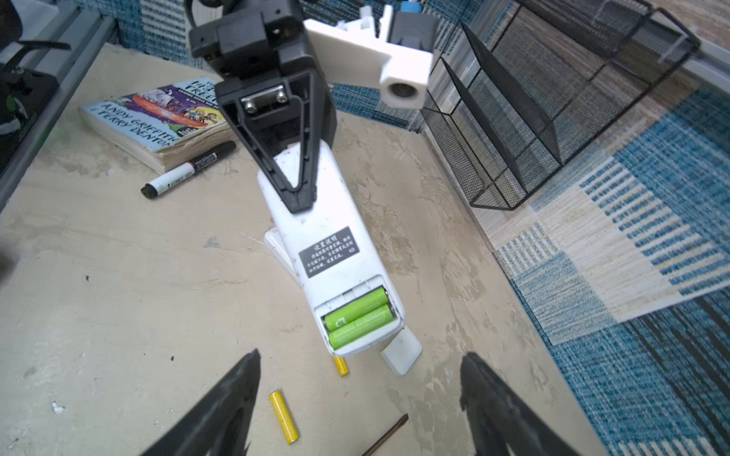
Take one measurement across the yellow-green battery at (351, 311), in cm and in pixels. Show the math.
Real size: about 4.2 cm
Opposite edges: (325, 325), (386, 293)
Apparent size = sqrt((386 - 325)^2 + (325 - 293)^2) = 69 px
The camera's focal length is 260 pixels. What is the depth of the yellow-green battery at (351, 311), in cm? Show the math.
Depth = focal length * real size / apparent size = 260 * 4.2 / 69 = 15.8 cm
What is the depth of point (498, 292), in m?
0.493
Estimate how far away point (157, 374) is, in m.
0.225
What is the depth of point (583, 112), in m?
0.455
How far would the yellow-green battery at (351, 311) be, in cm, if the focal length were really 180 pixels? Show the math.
Depth = focal length * real size / apparent size = 180 * 4.2 / 69 = 11.0 cm
